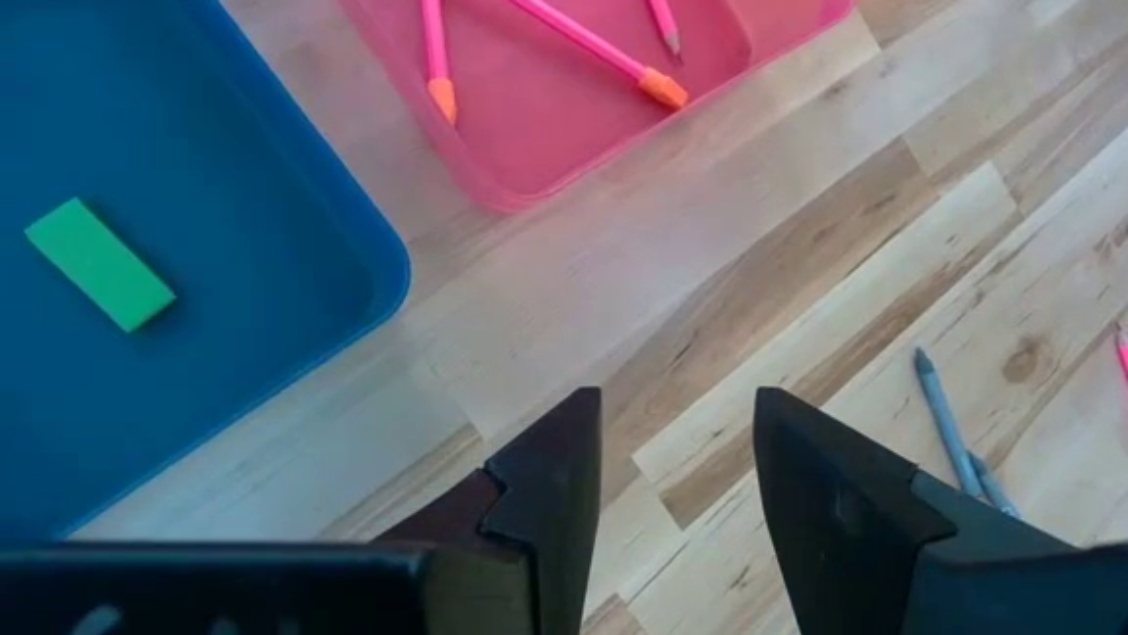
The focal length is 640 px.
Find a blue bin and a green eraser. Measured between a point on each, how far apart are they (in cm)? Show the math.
Blue bin: pixel (177, 185), depth: about 23.7 cm
Green eraser: pixel (102, 263), depth: about 22.3 cm
Offset in the image plane: about 3.5 cm
Depth offset = 23.7 - 22.3 = 1.4 cm
Straight-line distance = sqrt(offset in the image plane^2 + depth offset^2) = sqrt(3.5^2 + 1.4^2) = 3.8 cm
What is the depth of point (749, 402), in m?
0.308
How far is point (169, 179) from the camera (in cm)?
23.6
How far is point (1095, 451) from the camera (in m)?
0.380
